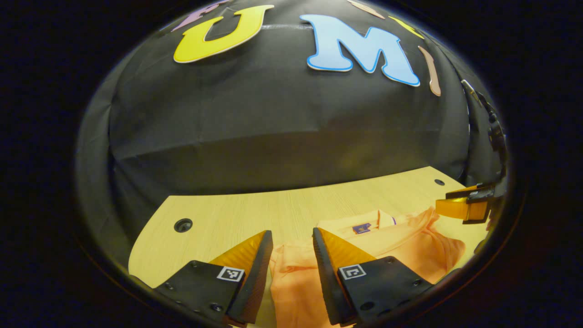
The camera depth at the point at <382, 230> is 227 millimetres.
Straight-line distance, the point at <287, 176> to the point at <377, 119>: 332 millimetres.
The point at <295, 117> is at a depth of 333 millimetres.
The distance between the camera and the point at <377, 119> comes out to 361 millimetres.
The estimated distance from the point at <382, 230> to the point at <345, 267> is 231 millimetres.
